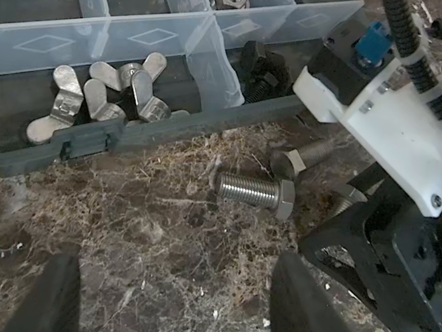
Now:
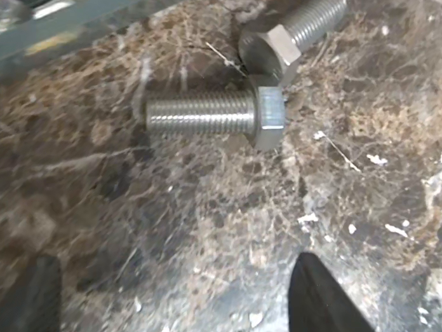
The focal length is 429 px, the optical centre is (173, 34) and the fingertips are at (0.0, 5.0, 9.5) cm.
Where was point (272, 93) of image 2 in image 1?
[289, 184]
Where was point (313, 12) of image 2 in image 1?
[314, 149]
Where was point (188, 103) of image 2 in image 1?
[242, 181]
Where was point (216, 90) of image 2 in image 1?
[256, 178]
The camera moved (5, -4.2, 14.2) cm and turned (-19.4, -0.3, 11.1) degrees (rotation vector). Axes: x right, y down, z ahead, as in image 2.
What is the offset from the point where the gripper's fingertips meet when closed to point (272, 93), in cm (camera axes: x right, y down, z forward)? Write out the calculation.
Same point in image 1: (289, 184)
Lens distortion: small, but non-square pixels can throw off triangulation
Estimated depth: about 15.5 cm
Right of the camera = (x - centre x) * depth / focal length = (272 - 173) * 15.5 / 429 = 3.6 cm
Down from the camera = (y - centre y) * depth / focal length = (93 - 34) * 15.5 / 429 = 2.1 cm
From the fingertips = (right, down, depth) - fingertips = (3.6, 2.1, 15.5) - (0.0, 5.0, 9.5) = (3.6, -2.9, 6.0) cm
If I closed now, would that point be between the fingertips? no
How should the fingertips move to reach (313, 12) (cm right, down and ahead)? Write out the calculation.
Same point in image 1: (314, 149)
Lens distortion: small, but non-square pixels can throw off triangulation
Estimated depth: about 17.8 cm
Right of the camera = (x - centre x) * depth / focal length = (313 - 173) * 17.8 / 429 = 5.8 cm
Down from the camera = (y - centre y) * depth / focal length = (12 - 34) * 17.8 / 429 = -0.9 cm
From the fingertips = (right, down, depth) - fingertips = (5.8, -0.9, 17.8) - (0.0, 5.0, 9.5) = (5.8, -5.9, 8.3) cm
If I closed now, would that point be between the fingertips? no
